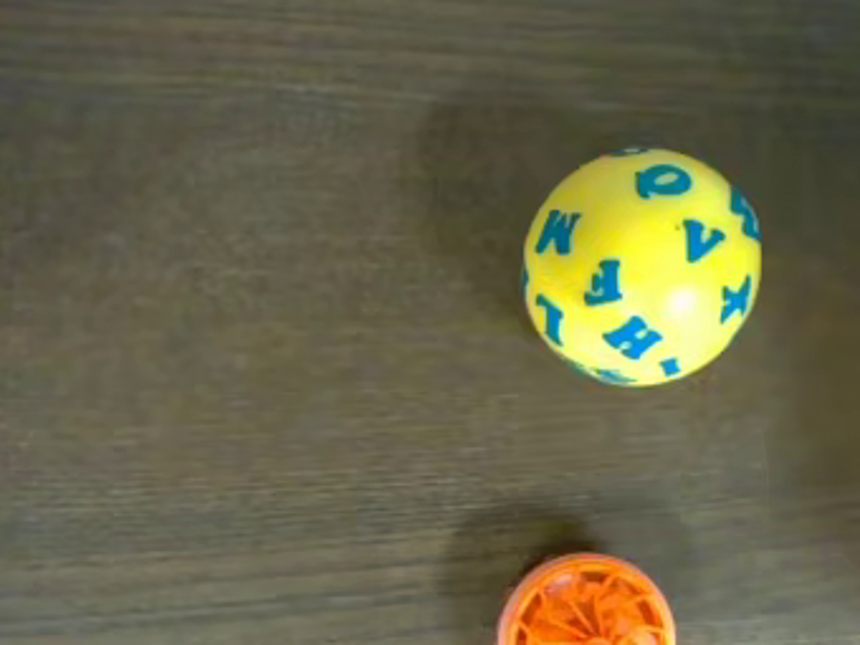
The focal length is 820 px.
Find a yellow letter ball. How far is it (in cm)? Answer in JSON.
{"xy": [646, 231], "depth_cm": 20.5}
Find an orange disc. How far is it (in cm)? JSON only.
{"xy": [588, 628], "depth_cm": 23.3}
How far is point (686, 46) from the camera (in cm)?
27.8
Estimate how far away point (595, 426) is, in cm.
26.5
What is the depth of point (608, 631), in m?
0.23
